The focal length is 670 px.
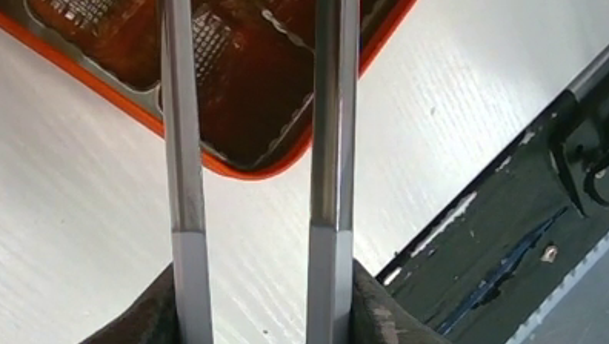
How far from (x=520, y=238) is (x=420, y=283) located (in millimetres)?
72

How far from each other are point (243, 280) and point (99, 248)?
0.07 meters

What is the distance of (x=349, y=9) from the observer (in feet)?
0.35

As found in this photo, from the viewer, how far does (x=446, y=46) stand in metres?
0.30

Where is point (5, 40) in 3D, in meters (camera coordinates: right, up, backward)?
(-0.093, 0.041, -0.204)

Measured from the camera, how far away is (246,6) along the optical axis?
215 millimetres

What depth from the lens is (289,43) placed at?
215 millimetres

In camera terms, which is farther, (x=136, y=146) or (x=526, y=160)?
(x=526, y=160)

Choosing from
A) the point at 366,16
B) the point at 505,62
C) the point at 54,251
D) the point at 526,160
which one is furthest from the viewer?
the point at 526,160

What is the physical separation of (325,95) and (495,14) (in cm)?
23.1

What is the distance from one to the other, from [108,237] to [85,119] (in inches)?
1.86

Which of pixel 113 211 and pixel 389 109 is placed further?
pixel 389 109

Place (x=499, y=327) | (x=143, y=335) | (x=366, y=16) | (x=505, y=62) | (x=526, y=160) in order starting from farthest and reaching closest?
1. (x=499, y=327)
2. (x=526, y=160)
3. (x=505, y=62)
4. (x=366, y=16)
5. (x=143, y=335)

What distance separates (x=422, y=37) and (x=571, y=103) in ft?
0.38

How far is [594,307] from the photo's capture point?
45.2cm

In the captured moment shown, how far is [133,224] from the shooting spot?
0.819ft

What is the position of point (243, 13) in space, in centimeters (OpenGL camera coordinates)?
(-2.0, 5.1, -21.5)

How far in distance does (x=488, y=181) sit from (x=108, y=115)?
20.4 centimetres

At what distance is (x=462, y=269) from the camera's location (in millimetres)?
362

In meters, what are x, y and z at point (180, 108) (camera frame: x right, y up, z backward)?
(-0.020, 0.010, -0.106)

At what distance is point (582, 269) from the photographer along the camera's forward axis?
0.43 meters

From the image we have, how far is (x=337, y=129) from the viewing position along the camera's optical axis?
107 millimetres

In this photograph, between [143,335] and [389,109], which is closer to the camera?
[143,335]
